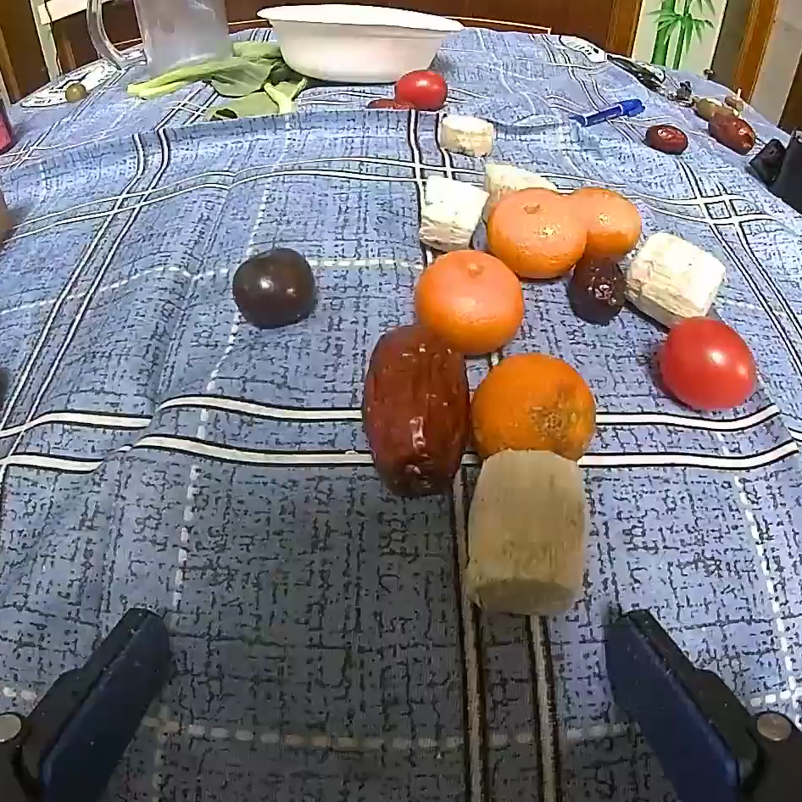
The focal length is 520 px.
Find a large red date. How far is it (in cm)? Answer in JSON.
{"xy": [416, 409], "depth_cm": 12.0}
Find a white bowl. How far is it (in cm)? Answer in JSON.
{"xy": [359, 40], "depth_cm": 25.8}
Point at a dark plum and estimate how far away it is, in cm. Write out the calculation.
Location: (275, 287)
Endpoints: (234, 302), (314, 275)
Size in the image = √((314 - 234)² + (302 - 275)²) = 84 px
Physical size ≈ 2.7 cm
Depth = focal length · physical size / size in the image = 520 · 2.7 / 84 = 16.7 cm
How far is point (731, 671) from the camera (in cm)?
10.2
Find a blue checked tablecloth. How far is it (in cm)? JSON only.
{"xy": [309, 570], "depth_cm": 12.0}
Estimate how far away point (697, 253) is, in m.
0.15
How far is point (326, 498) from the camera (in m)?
0.13
